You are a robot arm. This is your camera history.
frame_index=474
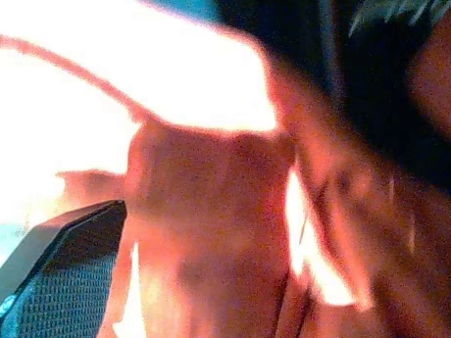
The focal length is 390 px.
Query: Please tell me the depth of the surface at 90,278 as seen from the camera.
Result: 3.7 inches or so.
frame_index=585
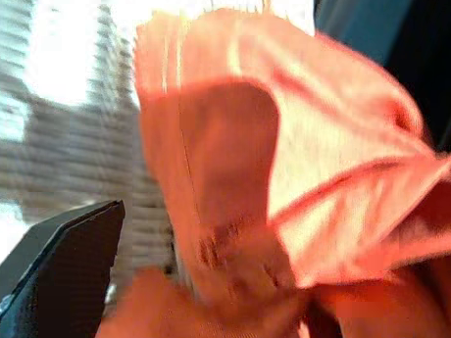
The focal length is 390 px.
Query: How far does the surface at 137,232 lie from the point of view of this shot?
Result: Approximately 7.1 inches.
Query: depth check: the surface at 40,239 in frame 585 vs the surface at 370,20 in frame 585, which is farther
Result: The surface at 370,20 in frame 585 is deeper.
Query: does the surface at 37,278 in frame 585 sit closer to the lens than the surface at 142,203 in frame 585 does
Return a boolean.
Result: true
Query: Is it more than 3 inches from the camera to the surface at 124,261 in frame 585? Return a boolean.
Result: true
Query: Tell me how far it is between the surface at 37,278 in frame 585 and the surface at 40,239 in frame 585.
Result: Roughly 0.4 inches.
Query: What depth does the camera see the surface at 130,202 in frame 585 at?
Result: I'd say 7.0 inches.
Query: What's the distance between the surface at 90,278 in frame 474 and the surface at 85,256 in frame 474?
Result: Estimated: 0.2 inches.
